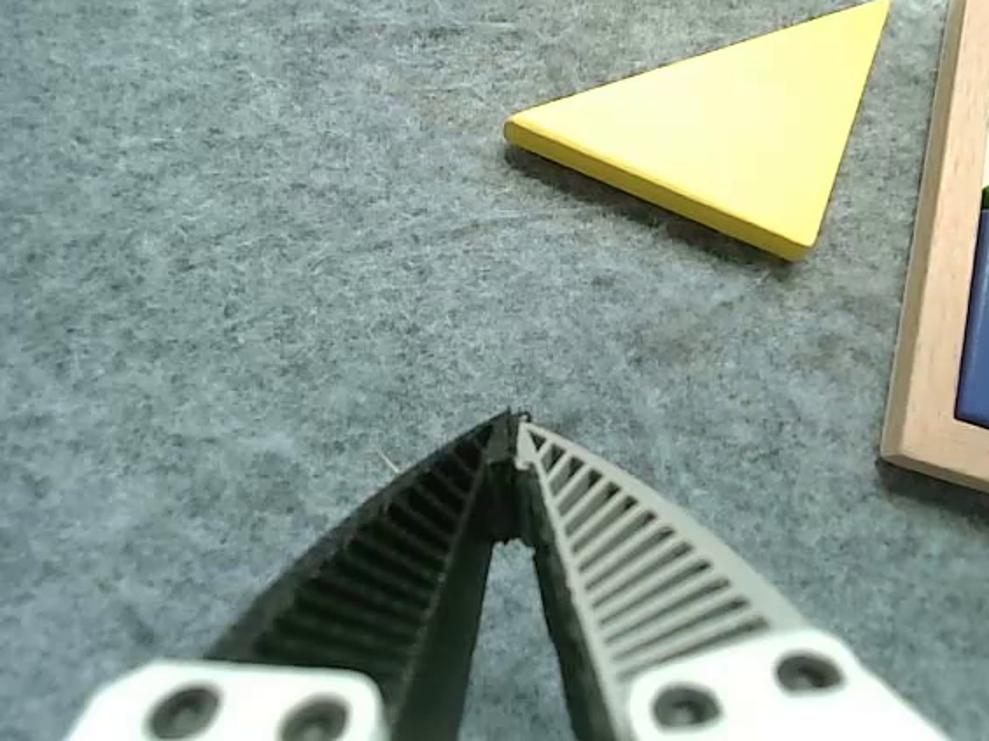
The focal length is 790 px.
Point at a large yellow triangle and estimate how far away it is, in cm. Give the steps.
Position in the image: (736, 119)
Endpoints: (693, 58), (751, 244)
Span in pixels = sqrt((751 - 693)^2 + (244 - 58)^2) = 195 px
True span: about 4.2 cm
Depth = focal length * true span / span in pixels = 790 * 4.2 / 195 = 17.0 cm
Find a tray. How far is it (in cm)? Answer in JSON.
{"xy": [928, 251], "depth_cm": 16.5}
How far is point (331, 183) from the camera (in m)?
0.163
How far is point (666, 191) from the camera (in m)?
0.161
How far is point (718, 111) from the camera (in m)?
0.167
